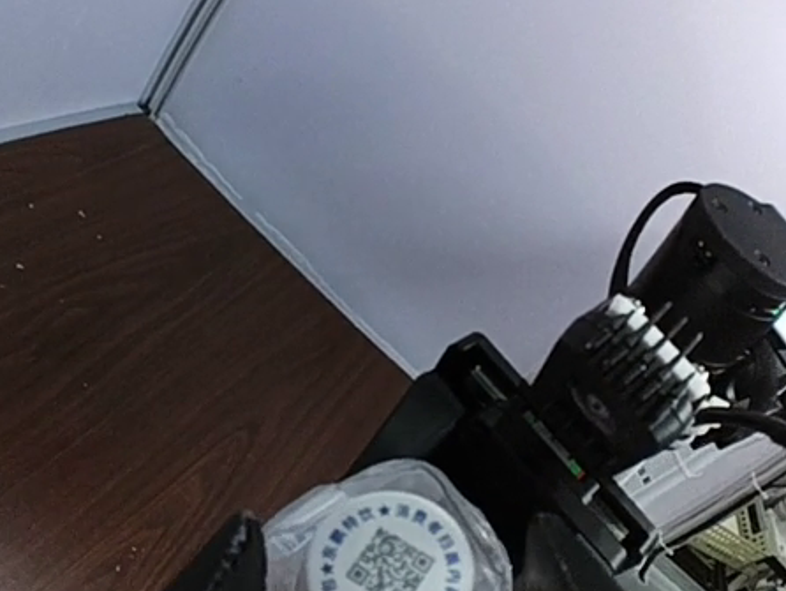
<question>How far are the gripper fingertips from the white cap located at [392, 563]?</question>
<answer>0.5cm</answer>
